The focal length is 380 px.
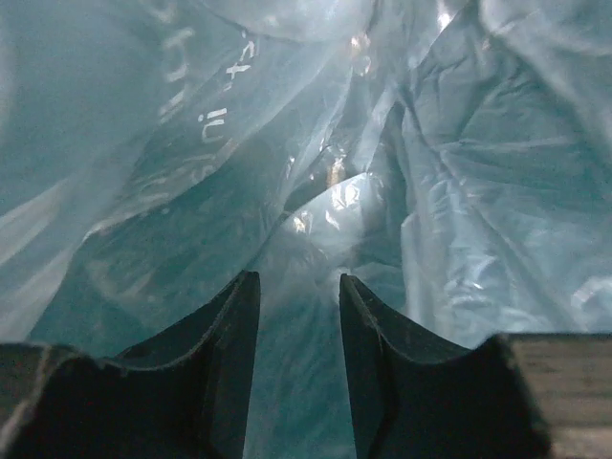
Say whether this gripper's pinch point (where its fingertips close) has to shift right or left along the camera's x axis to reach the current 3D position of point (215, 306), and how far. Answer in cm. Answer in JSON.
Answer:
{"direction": "left", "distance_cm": 2.2}

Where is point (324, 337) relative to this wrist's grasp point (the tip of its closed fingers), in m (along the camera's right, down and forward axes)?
(0.011, 0.026, 0.008)

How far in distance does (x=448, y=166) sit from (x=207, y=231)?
0.392ft

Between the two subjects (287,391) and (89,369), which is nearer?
(89,369)

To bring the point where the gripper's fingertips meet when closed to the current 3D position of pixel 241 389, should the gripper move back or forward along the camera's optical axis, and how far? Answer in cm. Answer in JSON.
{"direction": "back", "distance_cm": 4.6}

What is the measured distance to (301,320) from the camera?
0.526 ft

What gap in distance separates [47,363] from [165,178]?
159mm

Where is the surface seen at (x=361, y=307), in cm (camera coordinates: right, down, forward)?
(1.5, 2.0, 10.1)

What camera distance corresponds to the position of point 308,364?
153 millimetres

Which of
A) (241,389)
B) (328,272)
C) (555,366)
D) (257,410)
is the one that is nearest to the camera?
(555,366)

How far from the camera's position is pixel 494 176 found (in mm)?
178

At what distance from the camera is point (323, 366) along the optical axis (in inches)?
6.00

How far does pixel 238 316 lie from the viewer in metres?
0.099

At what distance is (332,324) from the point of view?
159 millimetres

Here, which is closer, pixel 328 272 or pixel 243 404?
pixel 243 404

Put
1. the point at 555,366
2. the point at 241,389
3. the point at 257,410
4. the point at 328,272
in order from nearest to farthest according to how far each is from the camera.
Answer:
the point at 555,366
the point at 241,389
the point at 257,410
the point at 328,272

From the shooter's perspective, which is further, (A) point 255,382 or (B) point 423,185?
(B) point 423,185

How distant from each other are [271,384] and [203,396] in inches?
3.53

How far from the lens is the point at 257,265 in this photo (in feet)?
0.560

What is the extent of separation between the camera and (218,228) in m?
0.177

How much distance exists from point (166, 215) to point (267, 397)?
0.093 m

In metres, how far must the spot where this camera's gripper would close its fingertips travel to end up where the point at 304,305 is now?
0.020

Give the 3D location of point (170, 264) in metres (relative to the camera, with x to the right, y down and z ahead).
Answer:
(-0.061, 0.015, 0.169)

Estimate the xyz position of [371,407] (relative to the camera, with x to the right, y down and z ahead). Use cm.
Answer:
(1.4, 3.8, 8.0)

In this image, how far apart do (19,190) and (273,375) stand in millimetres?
143

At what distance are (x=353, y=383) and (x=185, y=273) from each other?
95mm

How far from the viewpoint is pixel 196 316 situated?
0.314ft
